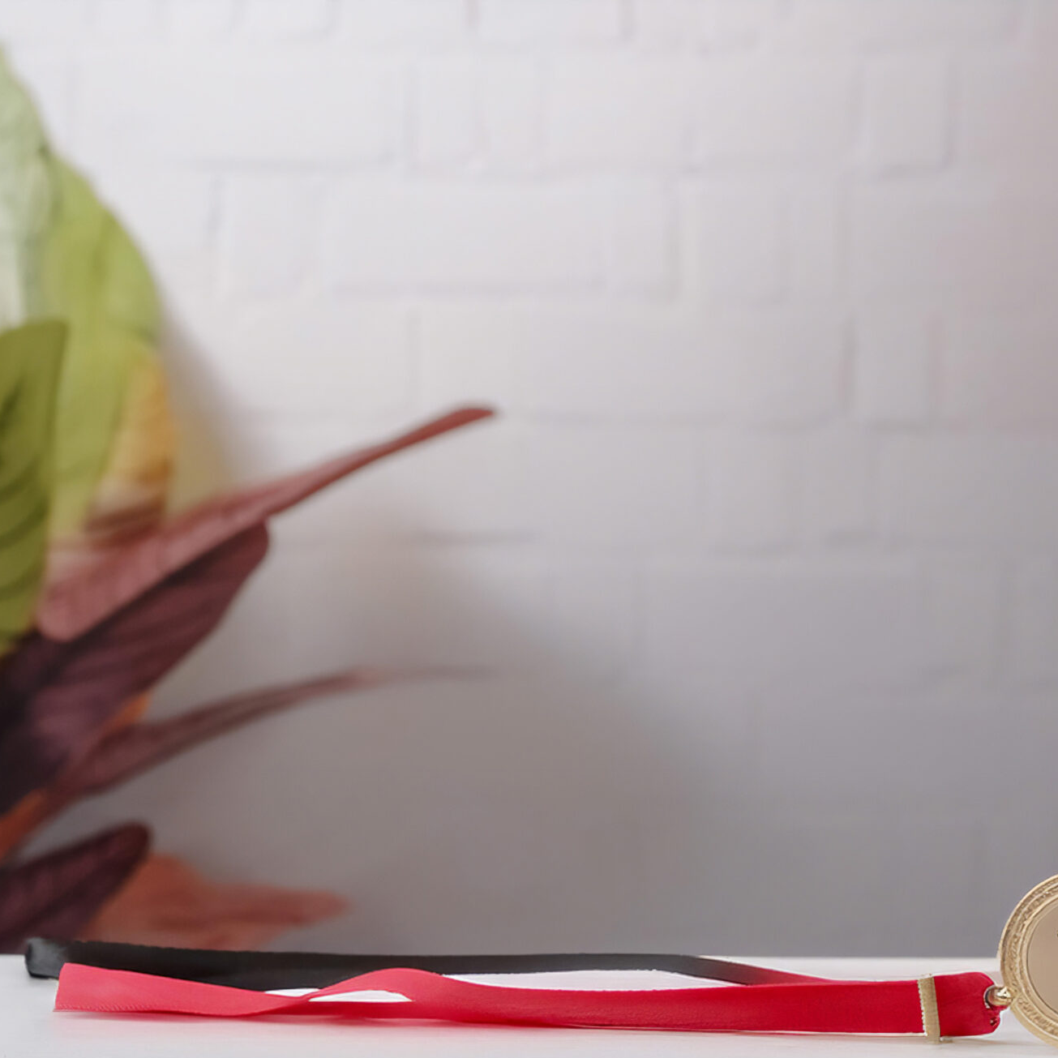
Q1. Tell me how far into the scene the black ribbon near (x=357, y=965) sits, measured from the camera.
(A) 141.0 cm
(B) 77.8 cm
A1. B

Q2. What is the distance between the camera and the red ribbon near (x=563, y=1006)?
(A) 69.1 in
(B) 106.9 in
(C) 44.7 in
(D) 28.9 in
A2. D

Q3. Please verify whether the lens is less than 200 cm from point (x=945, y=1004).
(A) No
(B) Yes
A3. B

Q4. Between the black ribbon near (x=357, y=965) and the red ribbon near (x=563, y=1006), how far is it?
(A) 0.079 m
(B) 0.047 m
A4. A

